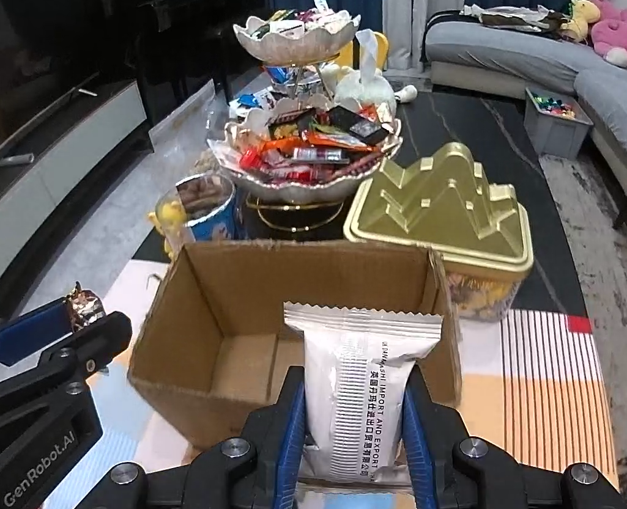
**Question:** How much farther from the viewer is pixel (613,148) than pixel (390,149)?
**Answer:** Looks like 54.6 cm.

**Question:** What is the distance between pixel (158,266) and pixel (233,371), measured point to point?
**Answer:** Around 23.5 cm, point to point.

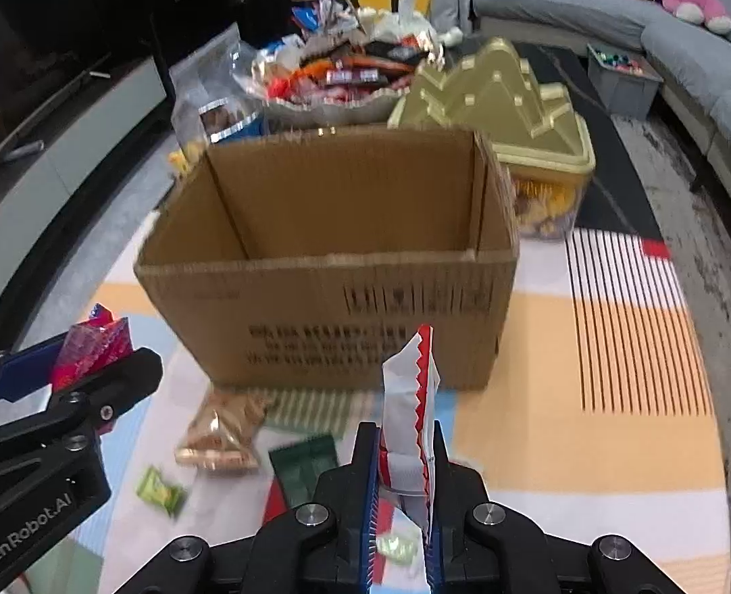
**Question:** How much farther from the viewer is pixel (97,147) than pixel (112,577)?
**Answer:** Looks like 96.0 cm.

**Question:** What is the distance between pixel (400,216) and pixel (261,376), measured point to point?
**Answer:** Around 18.1 cm, point to point.

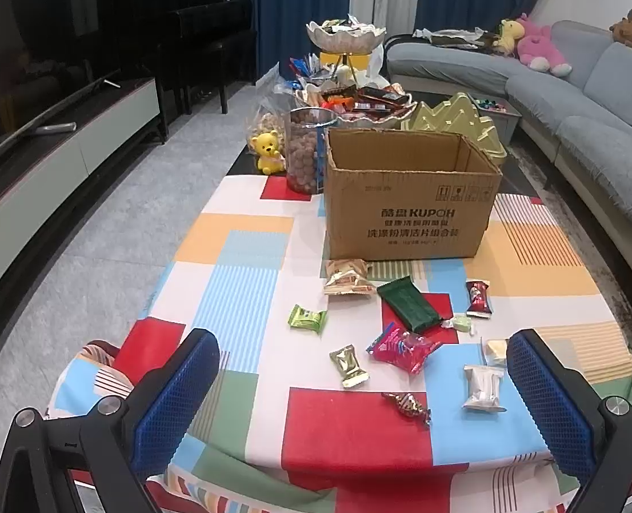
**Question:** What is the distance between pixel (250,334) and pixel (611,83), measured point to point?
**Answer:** Around 230.0 cm, point to point.

